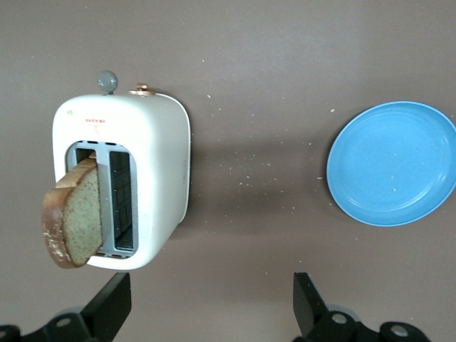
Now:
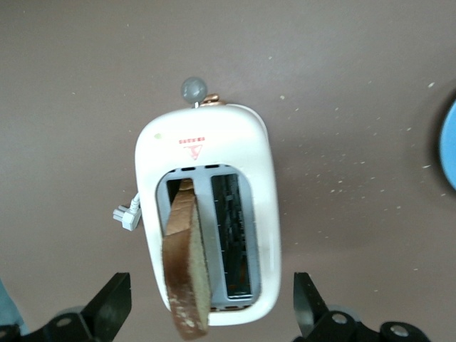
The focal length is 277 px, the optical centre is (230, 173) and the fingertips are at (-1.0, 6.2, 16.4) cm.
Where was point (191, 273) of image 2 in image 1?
[65, 218]
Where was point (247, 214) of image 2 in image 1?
[133, 185]
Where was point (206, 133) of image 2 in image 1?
[107, 117]
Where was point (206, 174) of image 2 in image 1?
[106, 149]
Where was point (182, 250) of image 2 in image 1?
[60, 200]
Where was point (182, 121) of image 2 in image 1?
[91, 104]
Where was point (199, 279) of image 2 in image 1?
[80, 226]
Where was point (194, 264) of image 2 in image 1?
[75, 213]
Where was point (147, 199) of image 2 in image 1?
[59, 159]
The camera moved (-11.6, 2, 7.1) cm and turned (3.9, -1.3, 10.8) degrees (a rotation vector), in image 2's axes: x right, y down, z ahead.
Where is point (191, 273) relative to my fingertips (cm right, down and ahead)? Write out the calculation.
Same point in image 1: (65, 218)
Lens distortion: small
Corrected for the turn = (65, 218) rotated by (-3.9, 1.3, -10.8) degrees = (84, 267)
Shift in x = 84 - 191 = -107 px
Pixels from centre = 84 - 230 = -146 px
Depth = (focal length * move right - pixels from centre * move ahead) / shift = (277 * (-11.6) - (-146) * 7.1) / (-107) = (-3213.2 - (-1036.6)) / (-107) = -2176.6 / (-107) = 20.3 cm
Right of the camera = (x - centre x) * depth / focal length = (191 - 230) * 20.3 / 277 = -2.9 cm
Down from the camera = (y - centre y) * depth / focal length = (273 - 173) * 20.3 / 277 = 7.3 cm
Offset = (right, down, depth) - fingertips = (-2.9, 7.3, 20.3) - (-1.0, 6.2, 16.4) = (-1.9, 1.1, 3.9) cm
Is that point where the fingertips would close? no
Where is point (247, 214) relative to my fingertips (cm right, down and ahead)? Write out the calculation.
Same point in image 1: (133, 185)
Lens distortion: small
Corrected for the turn = (133, 185) rotated by (-3.9, 1.3, -10.8) degrees = (145, 221)
Shift in x = 145 - 247 = -102 px
Pixels from centre = 145 - 230 = -85 px
Depth = (focal length * move right - pixels from centre * move ahead) / shift = (277 * (-11.6) - (-85) * 7.1) / (-102) = (-3213.2 - (-603.5)) / (-102) = -2609.7 / (-102) = 25.6 cm
Right of the camera = (x - centre x) * depth / focal length = (247 - 230) * 25.6 / 277 = 1.6 cm
Down from the camera = (y - centre y) * depth / focal length = (214 - 173) * 25.6 / 277 = 3.8 cm
Offset = (right, down, depth) - fingertips = (1.6, 3.8, 25.6) - (-1.0, 6.2, 16.4) = (2.6, -2.4, 9.2) cm
Is that point where the fingertips would close? no
